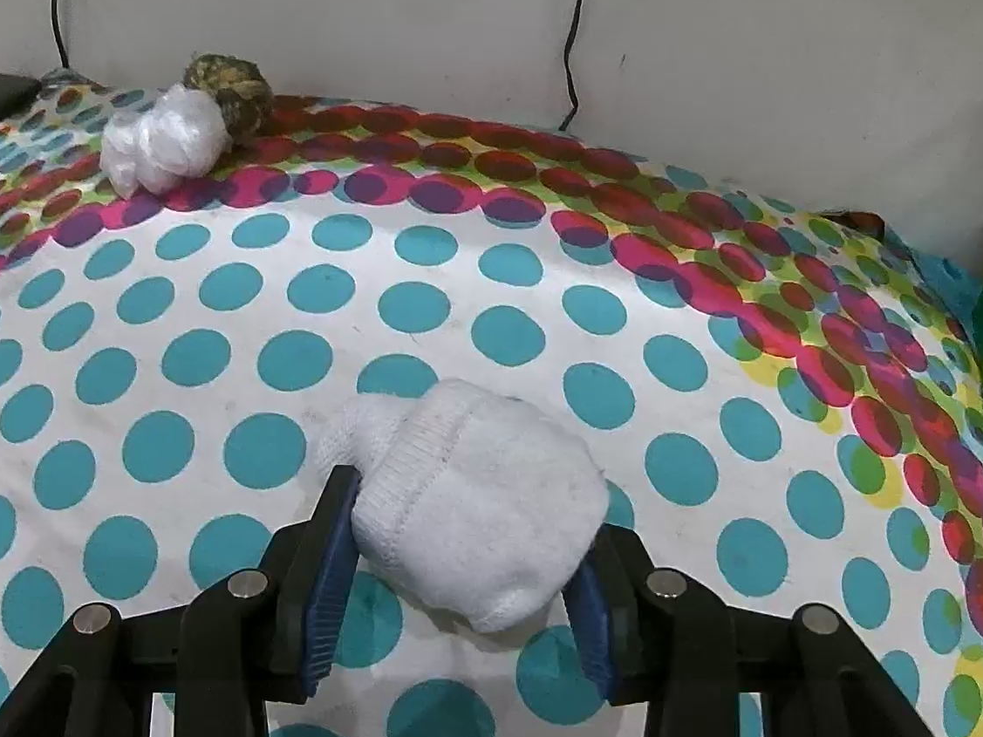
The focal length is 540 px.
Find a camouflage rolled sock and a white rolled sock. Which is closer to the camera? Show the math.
Camouflage rolled sock: at (228, 88), depth: about 22.0 cm
White rolled sock: at (478, 501), depth: about 9.5 cm
Comparison: 9.5 < 22.0
Closer: white rolled sock
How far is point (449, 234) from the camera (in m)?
0.211
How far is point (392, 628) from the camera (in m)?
0.113
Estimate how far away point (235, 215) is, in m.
0.215
